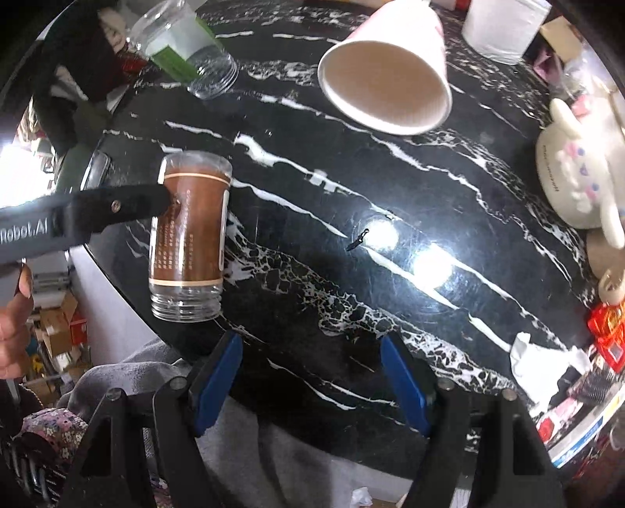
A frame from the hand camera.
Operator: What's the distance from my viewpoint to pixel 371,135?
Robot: I'd say 17.3 cm.
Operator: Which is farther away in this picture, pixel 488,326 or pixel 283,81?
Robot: It would be pixel 283,81.
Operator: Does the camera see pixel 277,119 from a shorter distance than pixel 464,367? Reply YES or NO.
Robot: NO
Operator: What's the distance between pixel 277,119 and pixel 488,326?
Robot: Close to 26.2 cm.
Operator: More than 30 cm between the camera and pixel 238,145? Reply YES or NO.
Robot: NO
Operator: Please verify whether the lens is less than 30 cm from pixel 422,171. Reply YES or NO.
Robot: YES
